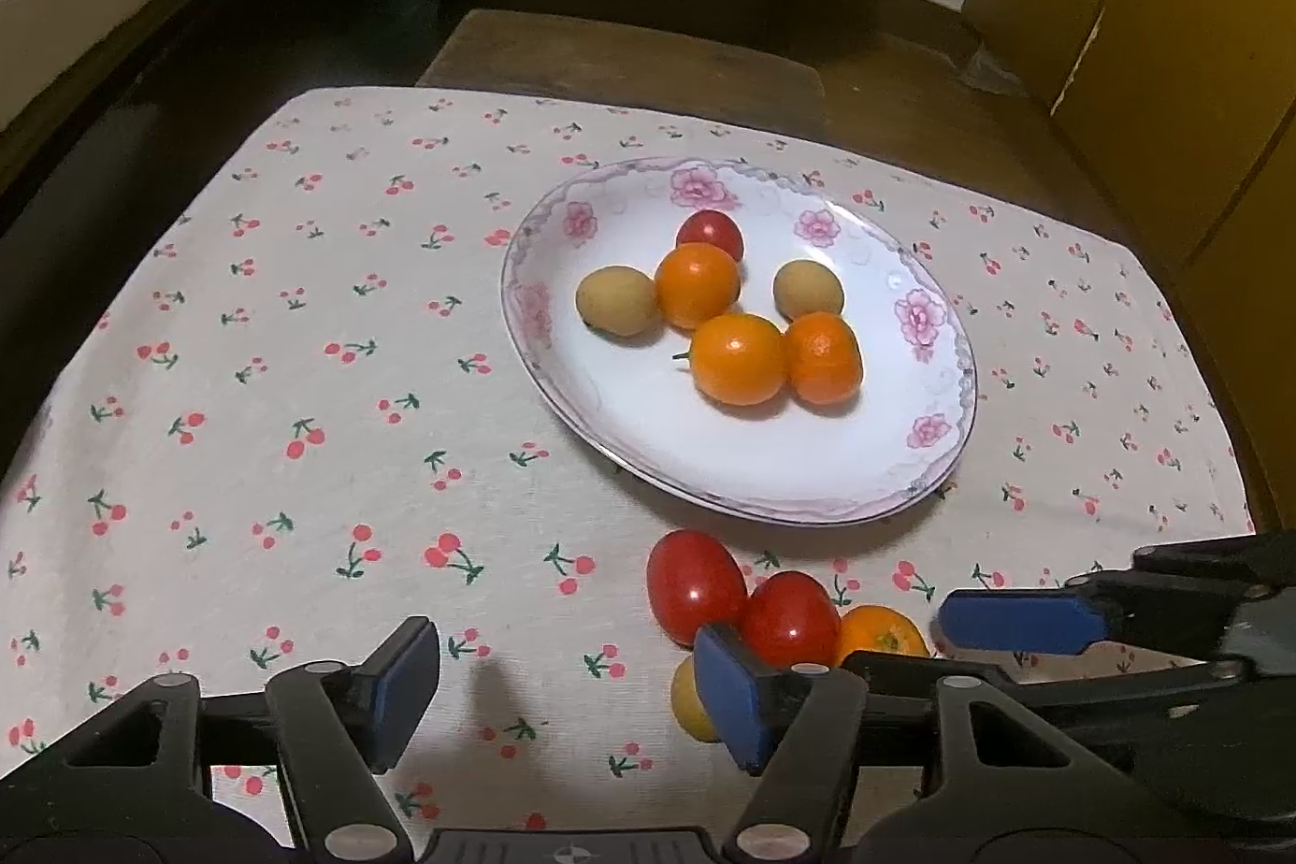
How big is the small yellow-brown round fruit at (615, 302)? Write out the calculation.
Actual size ~ 2.9 cm
Opposite edges: (577, 309), (655, 295)
Apparent size = sqrt((655 - 577)**2 + (309 - 295)**2) = 79 px
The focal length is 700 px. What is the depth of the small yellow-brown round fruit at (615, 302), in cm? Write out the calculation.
Depth = focal length * actual size / apparent size = 700 * 2.9 / 79 = 25.7 cm
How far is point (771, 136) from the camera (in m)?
0.365
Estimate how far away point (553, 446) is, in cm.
24.0
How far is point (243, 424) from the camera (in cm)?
22.9
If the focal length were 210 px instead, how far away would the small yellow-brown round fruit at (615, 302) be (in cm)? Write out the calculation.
Depth = focal length * actual size / apparent size = 210 * 2.9 / 79 = 7.7 cm
